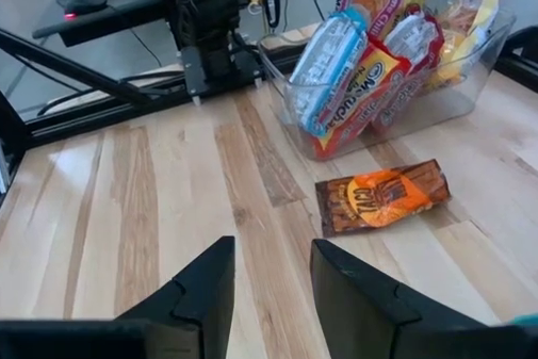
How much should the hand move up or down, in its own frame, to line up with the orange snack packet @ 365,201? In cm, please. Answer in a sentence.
Move 7.8 cm down.
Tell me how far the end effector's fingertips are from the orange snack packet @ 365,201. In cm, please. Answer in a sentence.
The gap is 27.4 cm.
